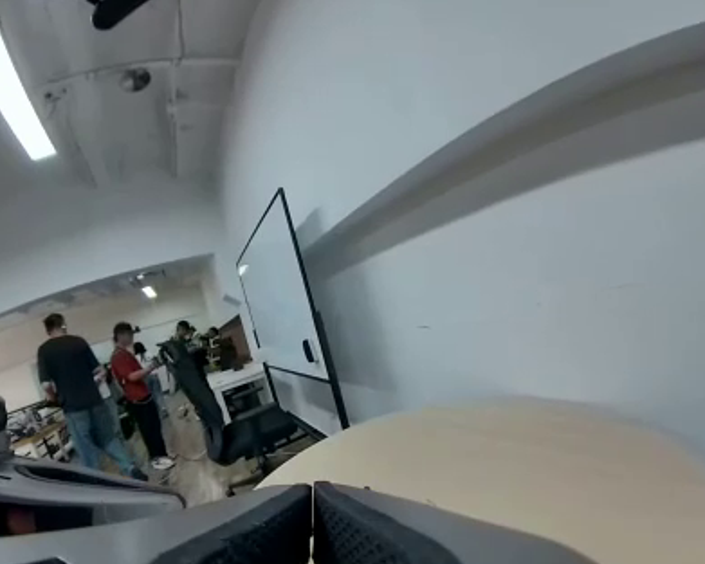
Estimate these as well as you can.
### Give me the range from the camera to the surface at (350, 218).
Around 4.1 feet.

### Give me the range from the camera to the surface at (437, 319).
Around 3.5 feet.

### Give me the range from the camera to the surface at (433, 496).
Around 1.4 feet.

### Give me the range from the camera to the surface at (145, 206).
Around 9.0 feet.

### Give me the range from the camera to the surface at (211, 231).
Around 10.2 feet.

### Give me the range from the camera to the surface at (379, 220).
Around 4.1 feet.

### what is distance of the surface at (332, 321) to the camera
Around 5.8 feet.

